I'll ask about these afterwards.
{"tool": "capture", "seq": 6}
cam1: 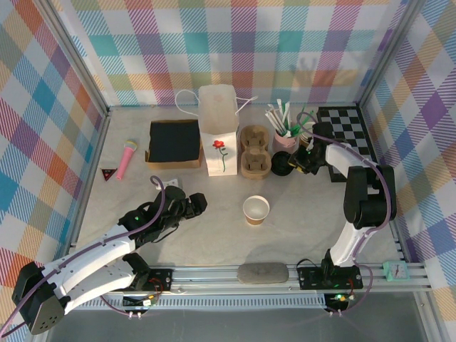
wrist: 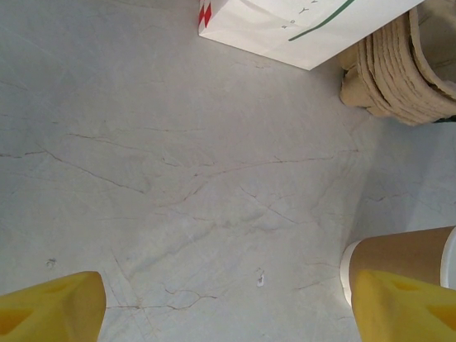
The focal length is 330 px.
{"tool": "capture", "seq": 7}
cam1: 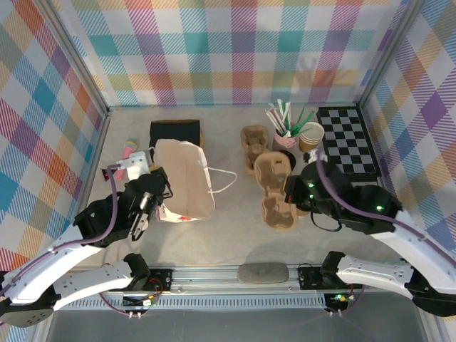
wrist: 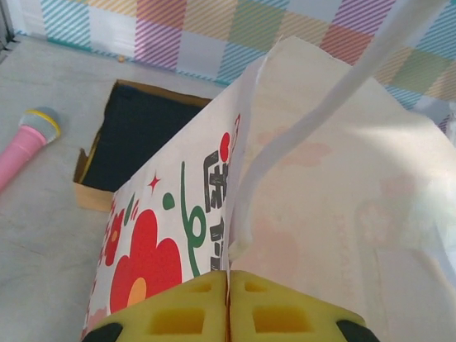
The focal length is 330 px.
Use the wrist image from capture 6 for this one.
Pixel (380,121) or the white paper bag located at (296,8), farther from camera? pixel (380,121)
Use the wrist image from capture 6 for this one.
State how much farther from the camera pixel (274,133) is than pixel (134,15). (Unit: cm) 4.4 centimeters
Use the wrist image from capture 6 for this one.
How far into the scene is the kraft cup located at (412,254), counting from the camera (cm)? 21.8 centimeters
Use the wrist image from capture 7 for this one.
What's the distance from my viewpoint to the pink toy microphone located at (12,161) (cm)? 40.8 centimeters
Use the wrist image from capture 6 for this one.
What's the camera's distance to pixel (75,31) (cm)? 19.8 centimeters
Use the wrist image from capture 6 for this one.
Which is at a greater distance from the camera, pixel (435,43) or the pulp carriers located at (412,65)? pixel (435,43)
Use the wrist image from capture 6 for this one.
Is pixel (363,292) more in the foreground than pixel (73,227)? yes
